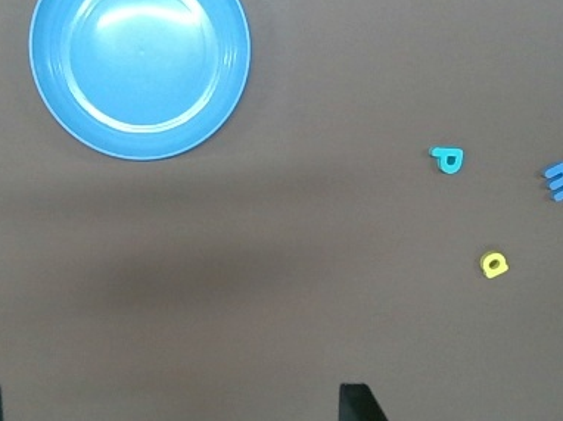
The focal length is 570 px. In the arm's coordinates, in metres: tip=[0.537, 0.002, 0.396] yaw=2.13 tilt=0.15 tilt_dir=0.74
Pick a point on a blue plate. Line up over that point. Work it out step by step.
Blue plate: pixel (140, 47)
Spot straight below the gripper: (185, 153)
Offset right in the image ≈ -0.038 m
Offset up in the image ≈ 0.097 m
Image right, in the arm's axes = (cos(yaw), sin(yaw)) = (cos(2.13), sin(2.13)) = (-0.531, 0.848)
Image up, in the arm's axes = (-sin(yaw), cos(yaw)) = (-0.848, -0.531)
Move = offset right * image right + offset up * image up = -0.038 * (-0.531, 0.848) + 0.097 * (-0.848, -0.531) = (-0.062, -0.084) m
Target = tip + move = (0.537, 0.002) + (-0.062, -0.084) = (0.475, -0.082) m
Length of the move = sqrt((-0.062)^2 + (-0.084)^2) = 0.104 m
Lined up already (within 0.02 m)? 0.104 >= 0.02, so no
